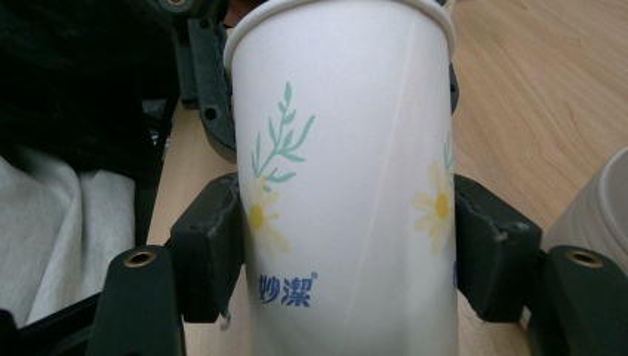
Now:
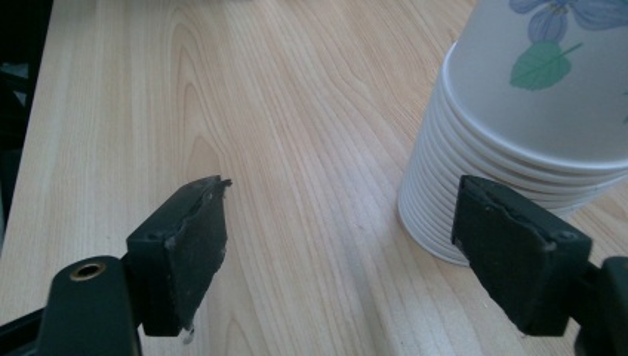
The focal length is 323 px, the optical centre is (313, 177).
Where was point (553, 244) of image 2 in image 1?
on the gripper
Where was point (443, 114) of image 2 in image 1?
[597, 238]
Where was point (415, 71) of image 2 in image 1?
[527, 148]
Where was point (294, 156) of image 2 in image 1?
hidden
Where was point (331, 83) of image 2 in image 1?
hidden
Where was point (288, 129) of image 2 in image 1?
hidden
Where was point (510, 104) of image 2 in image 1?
out of view
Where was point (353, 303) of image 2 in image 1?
out of view
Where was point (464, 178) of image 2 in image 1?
on the gripper
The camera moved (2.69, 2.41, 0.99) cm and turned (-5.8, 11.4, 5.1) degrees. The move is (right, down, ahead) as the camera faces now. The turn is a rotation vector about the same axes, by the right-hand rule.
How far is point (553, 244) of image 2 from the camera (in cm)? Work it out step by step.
In image 1: it moves with the camera, so can't triangulate
Depth by eye ≈ 6.2 cm
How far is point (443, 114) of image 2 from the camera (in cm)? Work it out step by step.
In image 1: (597, 238)
Lens distortion: small
Corrected for the turn = (597, 238) rotated by (5.8, -11.4, -5.1) degrees = (499, 180)
Parallax in y = 180 - 114 = 66 px
Pixels from centre = 180 - 177 = 3 px
Depth = (focal length · move down - pixels from centre · move ahead) / parallax = (323 · 2.41 - 3 · 0.99) / 66 = (778.43 - 2.97) / 66 = 775.46 / 66 = 11.7 cm
